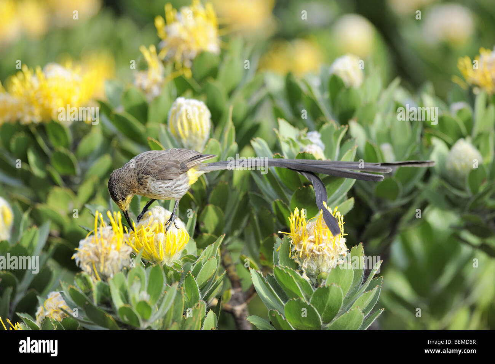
Prompt: How much distance separates the camera from the protea flower bud @ (316,243)?
Response: roughly 30.0 inches

Prompt: open gripper how much for the protea flower bud @ (316,243)?
Response: roughly 3.0 inches

Prompt: What distance is the brown bird @ (192,165) from the camera at?
Response: roughly 33.1 inches

Prompt: What size is the brown bird @ (192,165) along its longest edge?
Response: roughly 14.6 inches

Prompt: Any idea how far the protea flower bud @ (316,243) is from the brown bird @ (192,165)?
Response: roughly 7.0 inches

